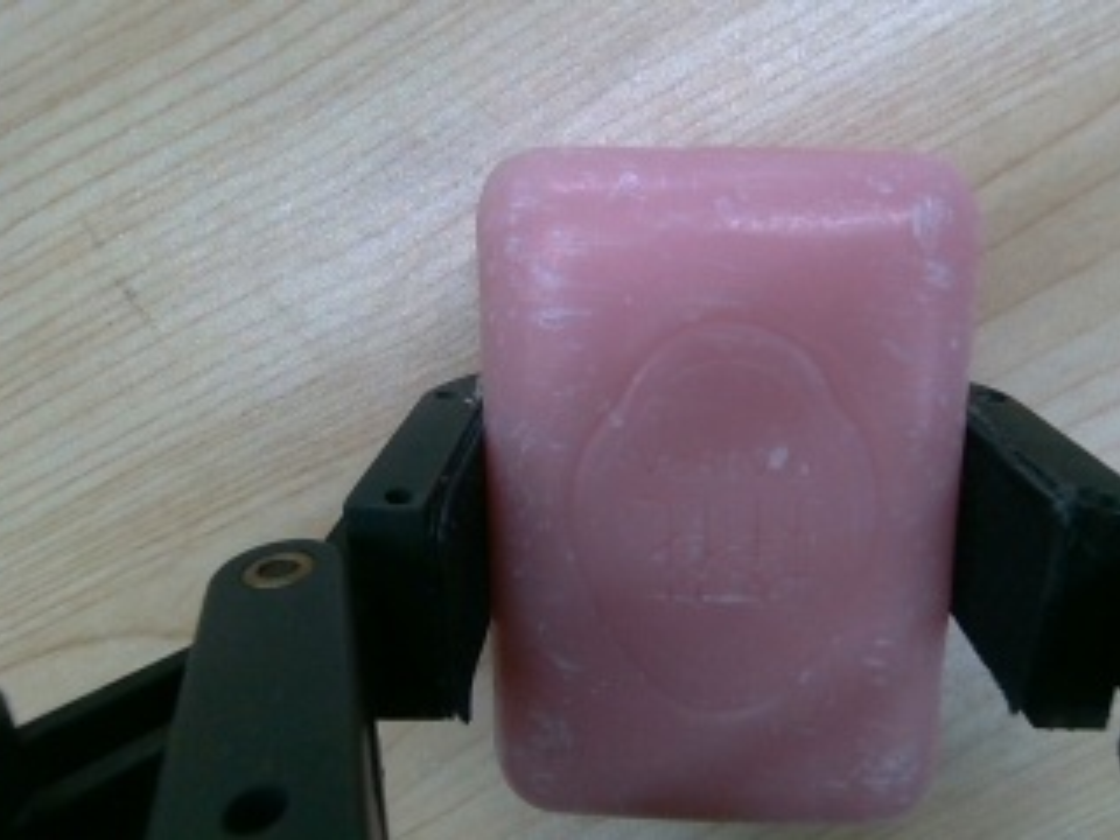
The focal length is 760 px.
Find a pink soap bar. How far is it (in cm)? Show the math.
Pixel: (729, 288)
Opposite edges: (491, 486), (953, 486)
Size in the image = 953 - 491 = 462 px
True size: about 4.8 cm
Distance = focal length * true size / size in the image = 760 * 4.8 / 462 = 7.9 cm
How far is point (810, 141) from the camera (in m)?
0.10
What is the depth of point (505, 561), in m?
0.08
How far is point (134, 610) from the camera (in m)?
0.12
